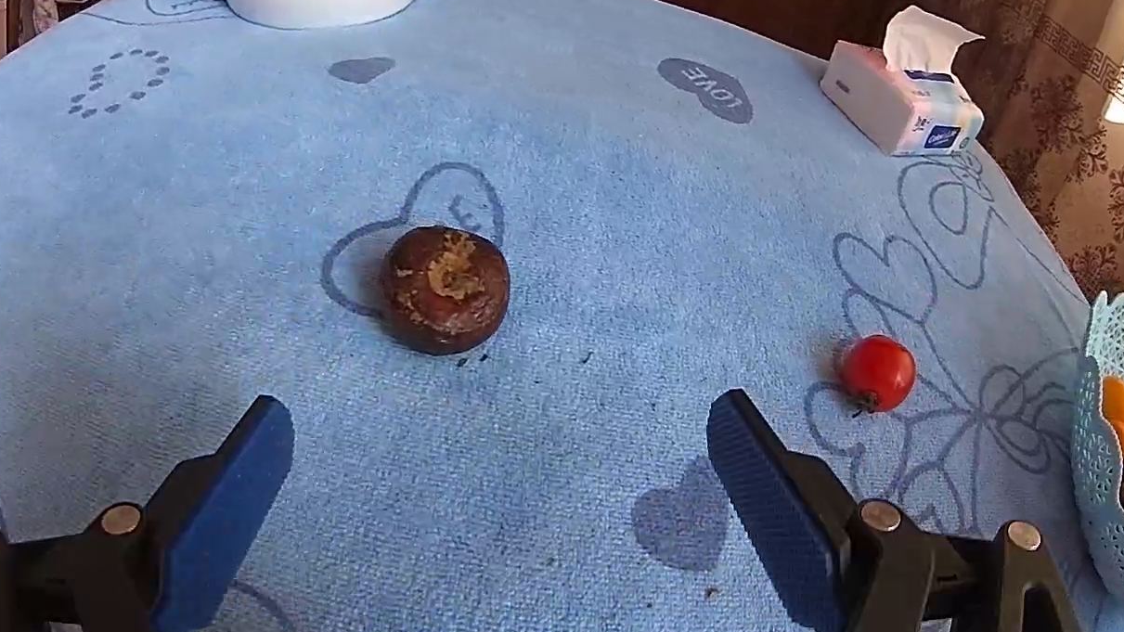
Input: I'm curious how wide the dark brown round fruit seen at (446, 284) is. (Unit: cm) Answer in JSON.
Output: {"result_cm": 3.7}
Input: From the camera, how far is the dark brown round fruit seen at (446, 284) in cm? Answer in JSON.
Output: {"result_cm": 16.7}
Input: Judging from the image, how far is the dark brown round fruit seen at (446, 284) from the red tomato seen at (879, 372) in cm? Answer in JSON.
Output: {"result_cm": 15.4}
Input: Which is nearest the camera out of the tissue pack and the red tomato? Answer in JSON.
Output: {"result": "red tomato"}
